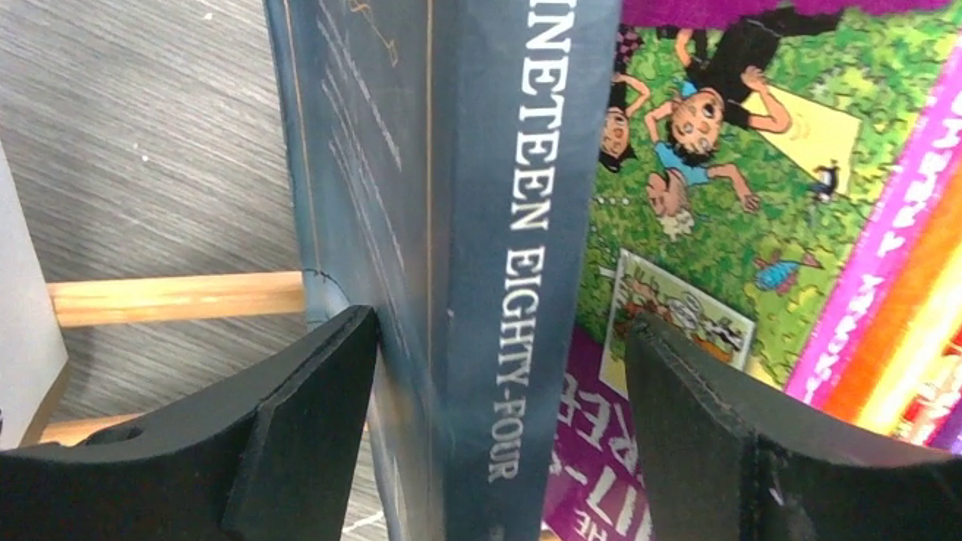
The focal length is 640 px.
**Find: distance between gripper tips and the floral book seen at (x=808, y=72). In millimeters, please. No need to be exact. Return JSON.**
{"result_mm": 85}

